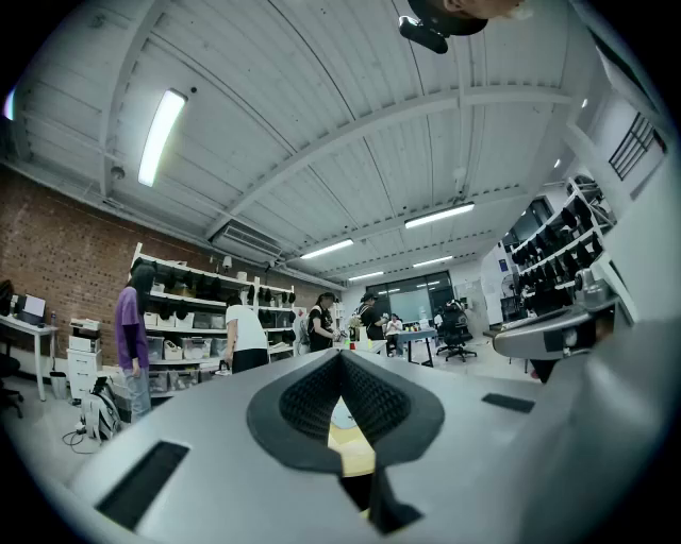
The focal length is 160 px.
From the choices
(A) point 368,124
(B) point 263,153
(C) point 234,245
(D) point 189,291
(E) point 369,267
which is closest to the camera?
(A) point 368,124

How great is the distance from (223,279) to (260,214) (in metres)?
1.267

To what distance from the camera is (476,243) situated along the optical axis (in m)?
3.761

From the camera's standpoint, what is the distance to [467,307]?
455.9 centimetres

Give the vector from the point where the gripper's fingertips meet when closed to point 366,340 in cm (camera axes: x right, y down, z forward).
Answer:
(28.6, 67.8, 150.1)

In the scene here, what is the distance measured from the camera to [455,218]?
295.3 cm

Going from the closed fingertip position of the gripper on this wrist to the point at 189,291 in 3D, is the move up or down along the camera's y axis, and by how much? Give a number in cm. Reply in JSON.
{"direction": "down", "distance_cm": 22.9}

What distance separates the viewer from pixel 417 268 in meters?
5.151

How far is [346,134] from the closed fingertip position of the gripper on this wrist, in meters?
1.768

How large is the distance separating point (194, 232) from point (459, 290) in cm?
751.5

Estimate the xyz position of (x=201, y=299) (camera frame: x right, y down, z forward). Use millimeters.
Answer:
(-1998, 401, 1914)

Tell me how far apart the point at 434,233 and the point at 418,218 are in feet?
5.370

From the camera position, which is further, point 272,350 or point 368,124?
point 272,350

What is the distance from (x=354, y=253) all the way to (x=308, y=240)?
1.437 m

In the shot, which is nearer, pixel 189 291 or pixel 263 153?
pixel 263 153

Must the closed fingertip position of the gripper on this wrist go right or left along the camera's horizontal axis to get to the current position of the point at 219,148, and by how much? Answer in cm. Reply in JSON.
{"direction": "left", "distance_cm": 133.9}

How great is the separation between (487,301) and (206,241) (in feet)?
25.035

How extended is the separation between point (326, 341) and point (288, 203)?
84.87 inches

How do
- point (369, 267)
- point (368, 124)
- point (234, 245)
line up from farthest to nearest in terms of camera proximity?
point (369, 267), point (234, 245), point (368, 124)

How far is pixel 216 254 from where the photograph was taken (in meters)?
2.787

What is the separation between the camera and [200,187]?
1.713m

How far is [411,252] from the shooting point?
14.837ft

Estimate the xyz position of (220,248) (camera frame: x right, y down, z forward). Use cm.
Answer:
(-237.4, -47.7, 280.4)

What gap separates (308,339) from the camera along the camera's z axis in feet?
7.123

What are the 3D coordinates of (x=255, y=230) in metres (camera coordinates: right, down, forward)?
(-1.461, -0.738, 2.612)

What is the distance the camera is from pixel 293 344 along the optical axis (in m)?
3.309

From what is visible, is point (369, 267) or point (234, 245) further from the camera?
point (369, 267)
